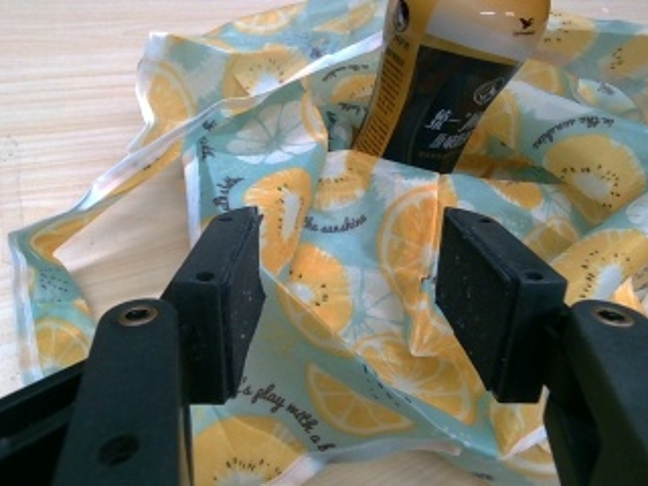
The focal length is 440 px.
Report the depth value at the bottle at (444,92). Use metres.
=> The bottle at (444,92) sits about 0.170 m away.
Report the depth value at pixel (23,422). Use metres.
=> Pixel (23,422) sits about 0.064 m away.
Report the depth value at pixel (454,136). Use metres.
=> Pixel (454,136) sits about 0.189 m away.
